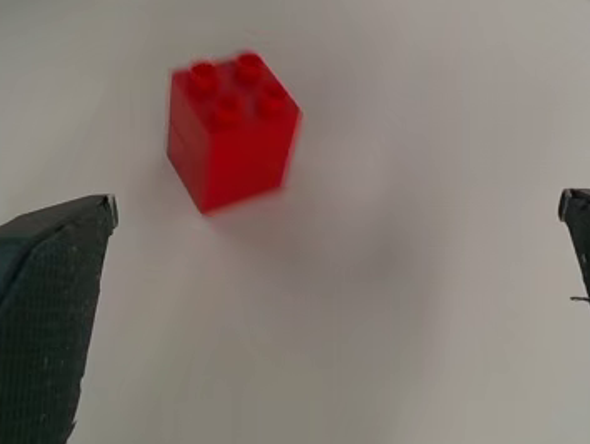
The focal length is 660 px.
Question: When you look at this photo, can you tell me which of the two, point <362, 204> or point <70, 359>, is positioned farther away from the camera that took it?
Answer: point <362, 204>

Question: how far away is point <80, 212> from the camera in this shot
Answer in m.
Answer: about 0.09 m

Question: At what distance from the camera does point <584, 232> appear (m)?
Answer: about 0.10 m

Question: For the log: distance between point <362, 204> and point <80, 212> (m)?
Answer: about 0.15 m

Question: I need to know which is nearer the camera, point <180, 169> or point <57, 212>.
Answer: point <57, 212>

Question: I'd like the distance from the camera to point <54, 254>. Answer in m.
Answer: about 0.08 m

